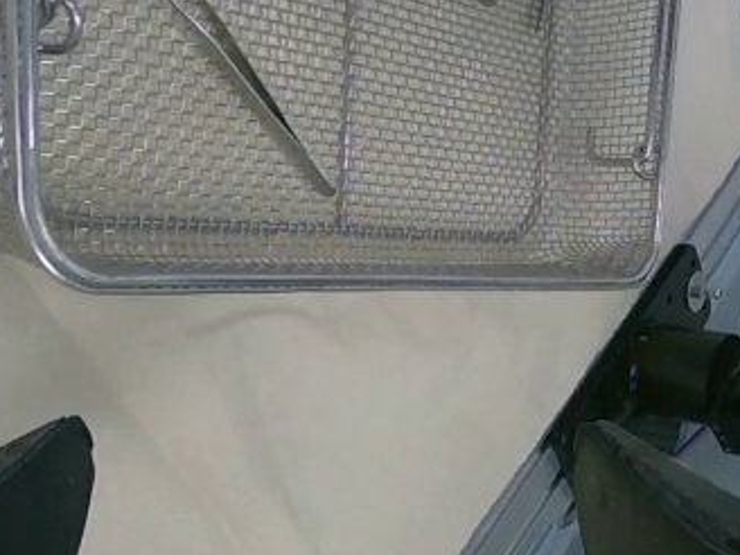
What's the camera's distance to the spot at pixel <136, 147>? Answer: 32.7 cm
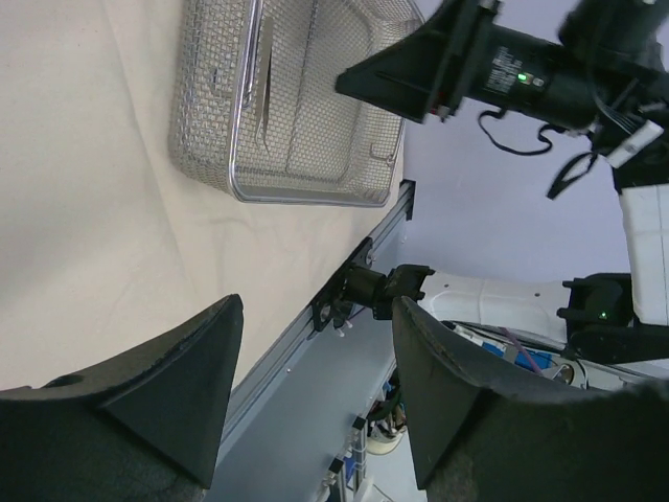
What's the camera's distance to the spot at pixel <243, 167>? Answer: 39.5 cm
